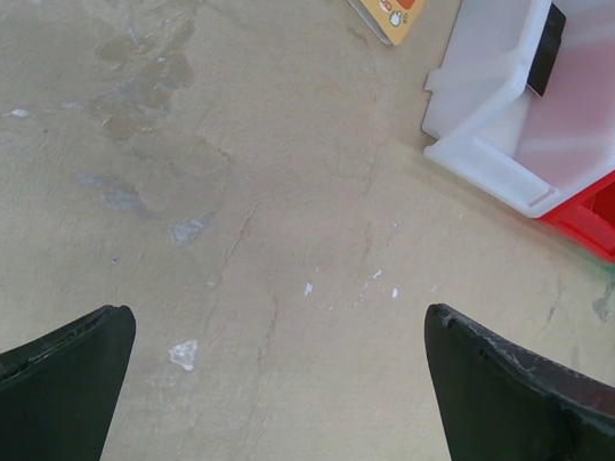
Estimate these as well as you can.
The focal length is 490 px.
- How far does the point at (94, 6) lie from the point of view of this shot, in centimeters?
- 23.4 centimeters
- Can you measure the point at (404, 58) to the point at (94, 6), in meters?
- 0.195 meters
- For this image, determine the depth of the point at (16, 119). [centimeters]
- 22.2 centimeters
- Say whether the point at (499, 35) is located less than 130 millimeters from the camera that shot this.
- No
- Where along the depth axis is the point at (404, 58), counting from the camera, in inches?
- 13.1 inches
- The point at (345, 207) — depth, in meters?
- 0.318 meters
